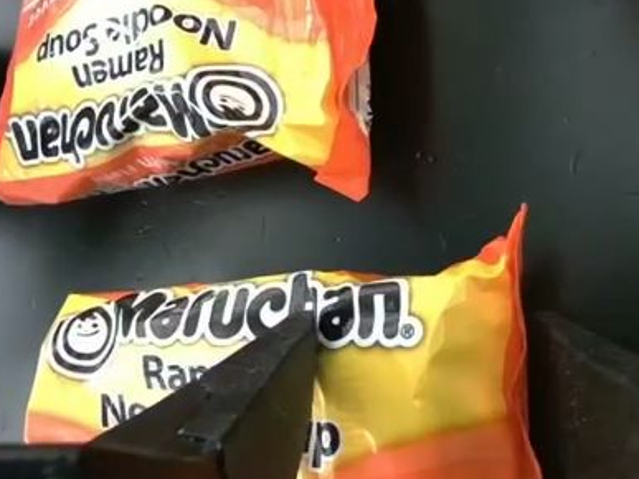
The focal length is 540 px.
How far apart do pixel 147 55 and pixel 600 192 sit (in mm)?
117

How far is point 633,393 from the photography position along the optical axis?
66 mm

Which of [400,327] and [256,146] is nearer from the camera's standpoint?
[400,327]

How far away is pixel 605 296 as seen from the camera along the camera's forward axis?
0.363ft

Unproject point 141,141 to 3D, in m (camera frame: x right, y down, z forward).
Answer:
(-0.047, -0.026, 0.147)

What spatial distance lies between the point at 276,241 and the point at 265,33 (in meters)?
0.06

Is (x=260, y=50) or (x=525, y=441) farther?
(x=260, y=50)

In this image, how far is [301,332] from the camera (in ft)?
0.31

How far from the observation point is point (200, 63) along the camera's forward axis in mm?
134

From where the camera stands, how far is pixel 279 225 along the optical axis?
0.524 feet

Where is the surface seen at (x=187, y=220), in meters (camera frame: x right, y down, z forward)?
(-0.042, -0.006, 0.180)

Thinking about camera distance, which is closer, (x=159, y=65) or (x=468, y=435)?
(x=468, y=435)

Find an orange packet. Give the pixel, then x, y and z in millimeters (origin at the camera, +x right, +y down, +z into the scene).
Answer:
(405,350), at (16, 21, 99)

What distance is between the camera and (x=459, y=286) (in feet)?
0.32

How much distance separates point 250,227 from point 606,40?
0.11 m

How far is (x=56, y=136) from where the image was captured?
0.16 m

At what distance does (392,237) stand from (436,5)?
6.2cm

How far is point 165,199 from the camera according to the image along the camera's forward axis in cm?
18.6
